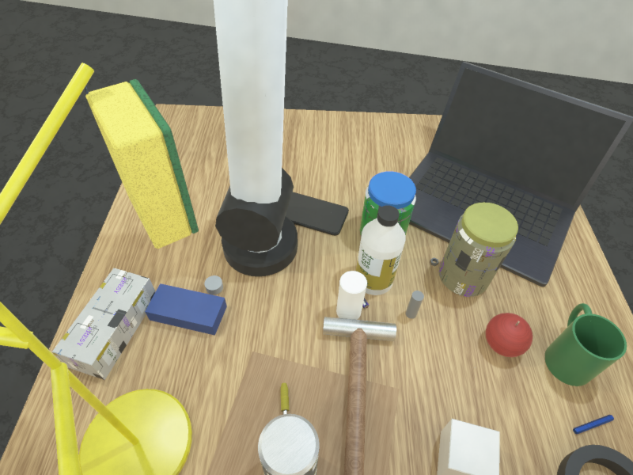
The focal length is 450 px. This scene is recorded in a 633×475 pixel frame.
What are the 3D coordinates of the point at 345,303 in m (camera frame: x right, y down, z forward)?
(0.043, 0.099, 0.669)

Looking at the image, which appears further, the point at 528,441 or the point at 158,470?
the point at 528,441

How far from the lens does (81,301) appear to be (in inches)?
28.39

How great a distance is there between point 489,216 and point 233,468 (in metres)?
0.498

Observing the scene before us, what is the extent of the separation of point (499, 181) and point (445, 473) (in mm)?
584

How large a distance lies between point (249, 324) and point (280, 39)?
42.0 cm

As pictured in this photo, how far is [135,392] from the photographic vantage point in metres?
0.617

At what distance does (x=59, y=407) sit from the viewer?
348 mm

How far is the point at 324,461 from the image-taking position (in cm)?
58.0

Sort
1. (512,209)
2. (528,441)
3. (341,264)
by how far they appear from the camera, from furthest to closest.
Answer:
(512,209) > (341,264) > (528,441)

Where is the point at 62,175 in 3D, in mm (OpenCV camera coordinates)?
(-1082, -265, 1901)

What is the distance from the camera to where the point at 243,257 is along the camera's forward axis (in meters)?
0.742

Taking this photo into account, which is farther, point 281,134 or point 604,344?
point 604,344

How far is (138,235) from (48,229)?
1146 millimetres

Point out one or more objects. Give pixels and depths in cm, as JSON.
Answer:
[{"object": "cylinder", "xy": [350, 295], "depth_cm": 64.8}, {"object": "block", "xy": [187, 309], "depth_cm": 68.6}, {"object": "mug", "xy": [594, 338], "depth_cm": 65.4}, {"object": "phone", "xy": [316, 214], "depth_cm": 84.4}]

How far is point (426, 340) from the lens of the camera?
2.274ft

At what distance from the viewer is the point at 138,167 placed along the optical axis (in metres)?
0.299

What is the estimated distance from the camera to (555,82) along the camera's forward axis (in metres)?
2.465
